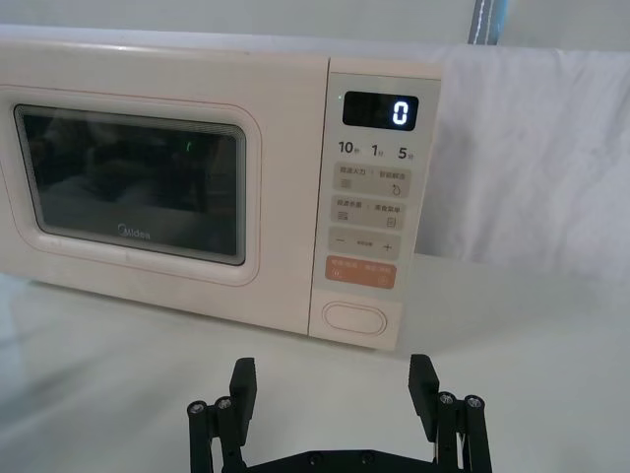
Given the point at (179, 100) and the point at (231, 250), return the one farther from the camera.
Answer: the point at (231, 250)
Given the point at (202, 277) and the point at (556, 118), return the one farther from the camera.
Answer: the point at (556, 118)
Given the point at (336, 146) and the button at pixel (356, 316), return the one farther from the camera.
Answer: the button at pixel (356, 316)
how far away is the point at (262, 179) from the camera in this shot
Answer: About 31.9 cm.
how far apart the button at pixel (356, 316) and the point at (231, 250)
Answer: Just about 12.7 cm.
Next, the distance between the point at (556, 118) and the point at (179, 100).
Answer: Straight line: 53.8 cm.
